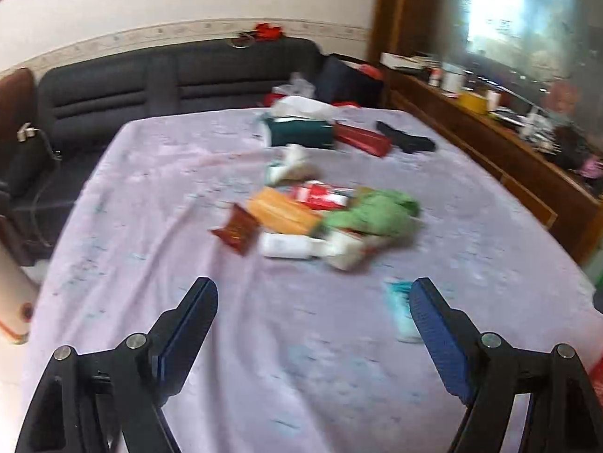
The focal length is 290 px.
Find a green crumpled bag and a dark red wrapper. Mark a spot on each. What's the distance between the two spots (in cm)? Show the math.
Green crumpled bag: pixel (374, 213), depth ≈ 36.7 cm
Dark red wrapper: pixel (236, 228), depth ≈ 37.1 cm
Offset in the image plane ≈ 18.2 cm
Depth offset = 37.1 - 36.7 = 0.4 cm
Distance = √(offset in the image plane² + depth offset²) = √(18.2² + 0.4²) = 18.2 cm
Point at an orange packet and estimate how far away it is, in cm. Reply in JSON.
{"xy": [280, 213], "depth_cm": 41.1}
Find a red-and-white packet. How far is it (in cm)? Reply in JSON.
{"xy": [323, 194], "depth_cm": 44.5}
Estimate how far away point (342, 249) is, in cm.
33.9
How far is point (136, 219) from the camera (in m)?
0.39
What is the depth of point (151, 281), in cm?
30.9
